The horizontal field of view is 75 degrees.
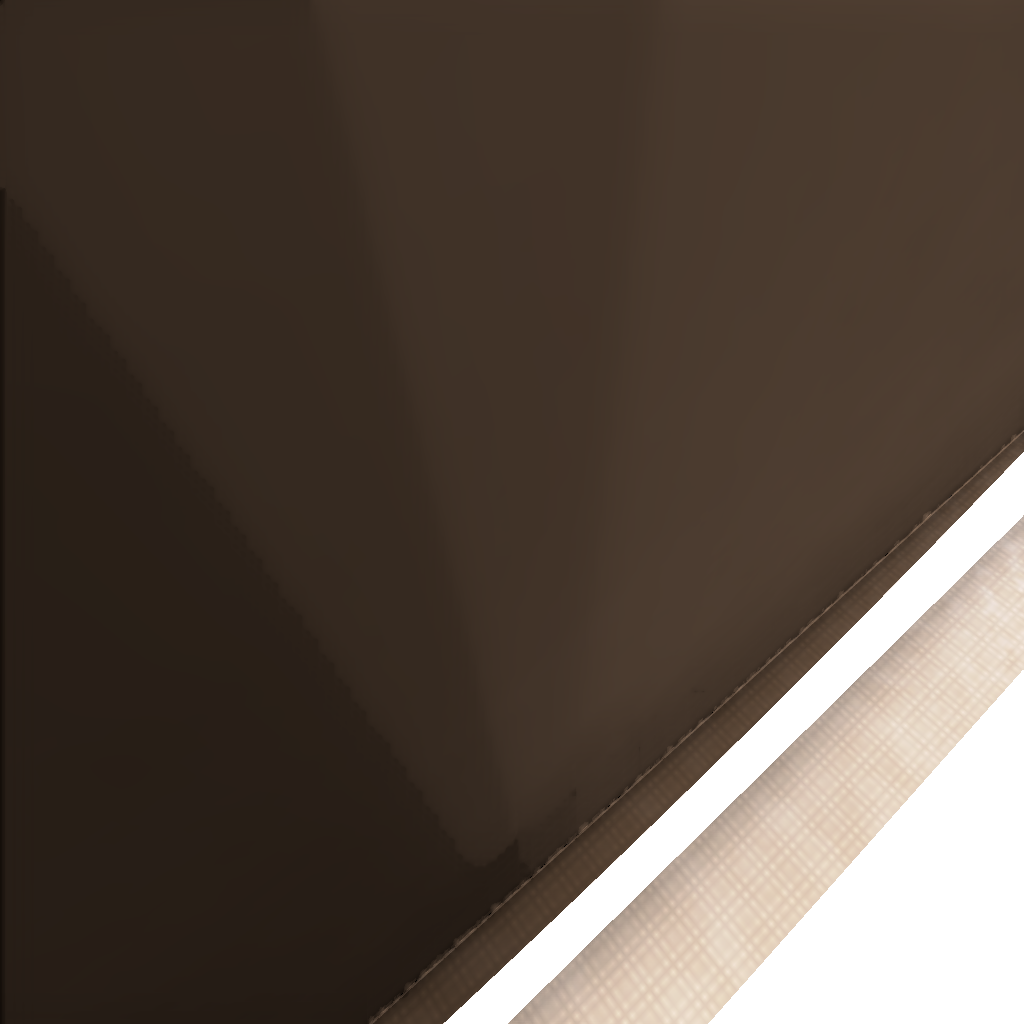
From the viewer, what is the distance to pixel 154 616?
0.328ft

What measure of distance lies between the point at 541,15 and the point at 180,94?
42mm

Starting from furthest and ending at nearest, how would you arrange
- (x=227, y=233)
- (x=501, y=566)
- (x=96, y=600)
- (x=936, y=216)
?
(x=936, y=216) → (x=501, y=566) → (x=96, y=600) → (x=227, y=233)

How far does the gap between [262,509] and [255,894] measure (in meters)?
0.16

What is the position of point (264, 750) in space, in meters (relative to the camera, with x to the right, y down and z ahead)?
(-0.055, 0.053, 0.147)

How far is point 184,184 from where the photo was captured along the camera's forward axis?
0.214 feet

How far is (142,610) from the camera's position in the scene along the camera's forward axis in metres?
0.10

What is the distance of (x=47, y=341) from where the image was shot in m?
0.07

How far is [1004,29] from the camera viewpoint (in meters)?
0.15

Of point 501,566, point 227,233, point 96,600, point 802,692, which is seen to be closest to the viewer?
point 802,692

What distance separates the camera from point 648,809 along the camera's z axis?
63.0 cm

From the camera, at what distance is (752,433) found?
0.22 metres

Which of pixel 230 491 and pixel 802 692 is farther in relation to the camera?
pixel 230 491

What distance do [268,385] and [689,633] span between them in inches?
12.15

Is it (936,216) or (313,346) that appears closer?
(313,346)

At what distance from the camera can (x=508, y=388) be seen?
0.12m

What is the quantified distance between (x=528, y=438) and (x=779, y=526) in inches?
9.20

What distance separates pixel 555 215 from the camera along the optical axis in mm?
99

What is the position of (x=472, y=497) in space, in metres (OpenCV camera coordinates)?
(-0.008, -0.003, 0.134)

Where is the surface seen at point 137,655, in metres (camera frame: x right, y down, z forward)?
(-0.058, 0.022, 0.103)

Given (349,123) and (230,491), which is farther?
(230,491)

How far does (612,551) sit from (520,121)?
0.14 meters

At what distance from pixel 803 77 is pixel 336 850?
0.788 ft
